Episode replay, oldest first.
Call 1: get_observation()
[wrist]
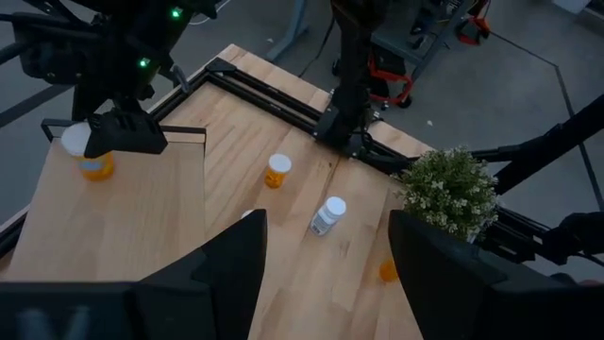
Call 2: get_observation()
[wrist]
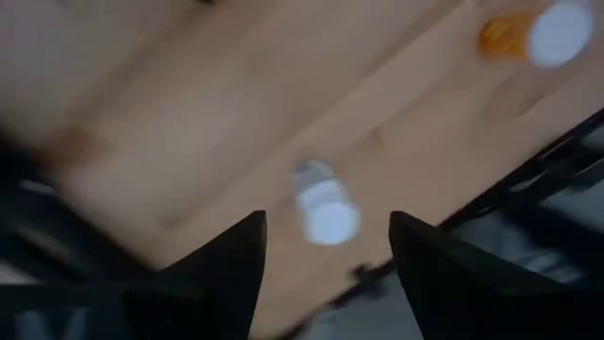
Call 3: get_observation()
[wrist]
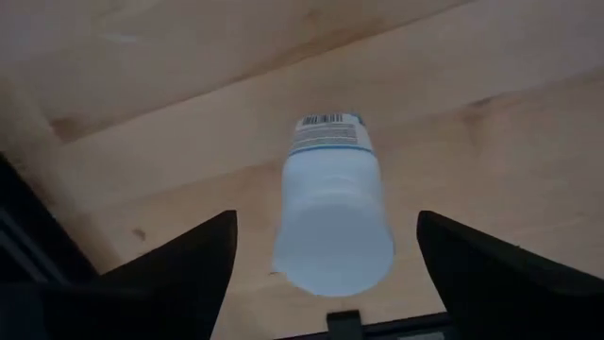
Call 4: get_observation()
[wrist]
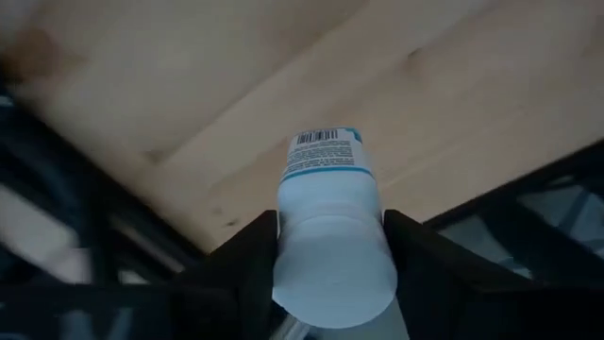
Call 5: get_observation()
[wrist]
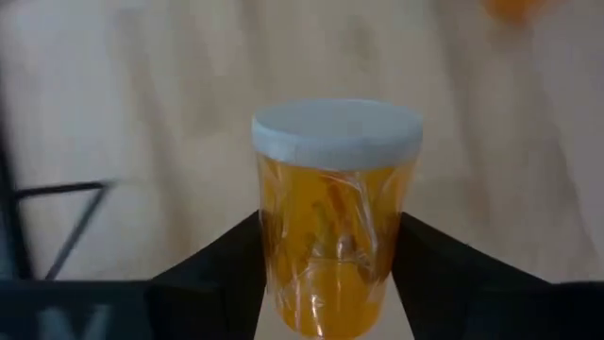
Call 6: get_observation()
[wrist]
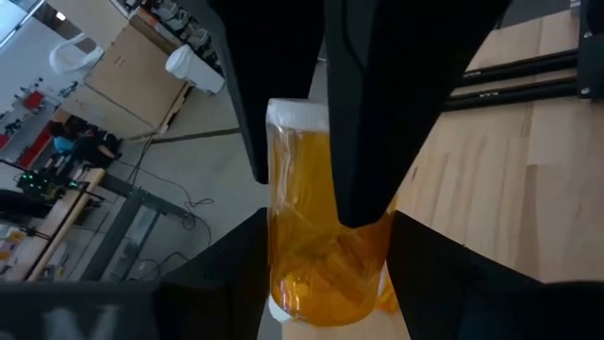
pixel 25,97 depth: 367 centimetres.
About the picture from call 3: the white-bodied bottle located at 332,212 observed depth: 10 centimetres.
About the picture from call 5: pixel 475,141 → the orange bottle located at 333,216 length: 17 centimetres.
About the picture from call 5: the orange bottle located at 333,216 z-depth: 7 centimetres.
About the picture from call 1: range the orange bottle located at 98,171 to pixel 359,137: 56 centimetres.
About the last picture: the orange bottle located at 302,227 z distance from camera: 9 centimetres.
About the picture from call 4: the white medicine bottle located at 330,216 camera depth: 9 centimetres.
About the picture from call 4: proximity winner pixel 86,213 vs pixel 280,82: Pixel 280,82.
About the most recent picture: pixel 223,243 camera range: 8 centimetres.
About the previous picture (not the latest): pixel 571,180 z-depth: 18 centimetres.
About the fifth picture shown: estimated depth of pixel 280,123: 8 centimetres.
